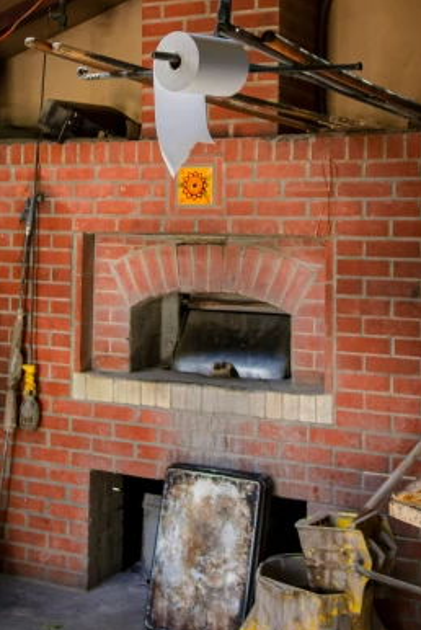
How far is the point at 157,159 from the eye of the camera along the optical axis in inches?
150

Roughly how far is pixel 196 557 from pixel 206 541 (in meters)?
0.07

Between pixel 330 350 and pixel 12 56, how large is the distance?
239 centimetres

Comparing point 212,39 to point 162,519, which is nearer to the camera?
point 212,39

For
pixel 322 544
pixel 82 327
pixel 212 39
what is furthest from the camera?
pixel 82 327

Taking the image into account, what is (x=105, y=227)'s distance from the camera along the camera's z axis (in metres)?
3.95

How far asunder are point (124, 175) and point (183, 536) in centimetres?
148

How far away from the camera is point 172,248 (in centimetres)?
394

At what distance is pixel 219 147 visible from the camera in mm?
3727

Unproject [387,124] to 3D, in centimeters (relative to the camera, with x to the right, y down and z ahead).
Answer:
(78, -84, 407)

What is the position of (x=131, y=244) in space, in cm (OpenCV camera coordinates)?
(-34, -31, 401)

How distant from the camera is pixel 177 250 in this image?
3.94 meters

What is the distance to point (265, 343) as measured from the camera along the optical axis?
4.09 meters

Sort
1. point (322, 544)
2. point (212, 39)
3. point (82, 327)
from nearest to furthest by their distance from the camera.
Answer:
point (212, 39) → point (322, 544) → point (82, 327)

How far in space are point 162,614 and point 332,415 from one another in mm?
1005

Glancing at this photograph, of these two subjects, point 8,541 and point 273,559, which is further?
point 8,541

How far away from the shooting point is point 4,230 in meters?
4.15

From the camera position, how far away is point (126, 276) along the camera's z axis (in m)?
4.03

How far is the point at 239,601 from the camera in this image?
3623 millimetres

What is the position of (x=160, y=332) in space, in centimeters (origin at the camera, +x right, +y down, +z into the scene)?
(-23, 8, 435)

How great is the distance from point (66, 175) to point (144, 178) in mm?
385

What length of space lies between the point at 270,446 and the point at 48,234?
1.31 meters
